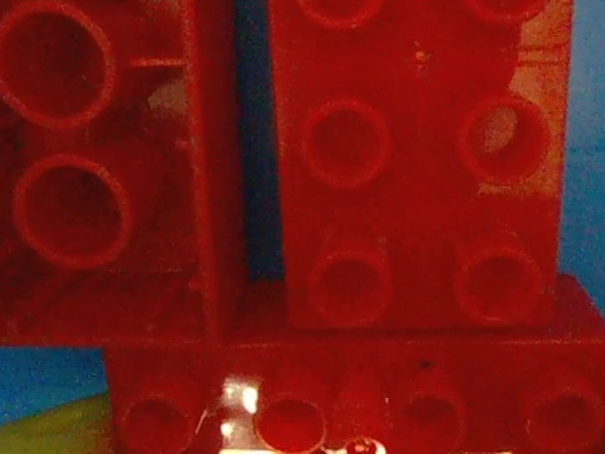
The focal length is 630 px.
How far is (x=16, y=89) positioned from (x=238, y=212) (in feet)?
0.106

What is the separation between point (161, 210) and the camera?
0.085 metres

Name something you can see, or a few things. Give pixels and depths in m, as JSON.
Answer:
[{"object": "red brick", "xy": [363, 441], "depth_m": 0.081}]

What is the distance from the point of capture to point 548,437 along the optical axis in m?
0.075

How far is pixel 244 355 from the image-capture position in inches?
3.08

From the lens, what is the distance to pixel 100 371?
10.8cm

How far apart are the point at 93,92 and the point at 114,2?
0.036 ft

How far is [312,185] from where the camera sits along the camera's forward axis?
0.072 m

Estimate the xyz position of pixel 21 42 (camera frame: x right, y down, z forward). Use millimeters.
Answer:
(-30, -20, 70)

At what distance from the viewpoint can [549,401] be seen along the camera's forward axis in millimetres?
75

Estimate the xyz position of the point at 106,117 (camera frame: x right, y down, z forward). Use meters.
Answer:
(-0.023, -0.013, 0.077)

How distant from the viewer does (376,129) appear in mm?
65

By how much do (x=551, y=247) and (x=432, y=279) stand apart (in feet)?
0.047

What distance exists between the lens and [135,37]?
0.238 feet

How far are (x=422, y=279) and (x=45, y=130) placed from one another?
51 millimetres
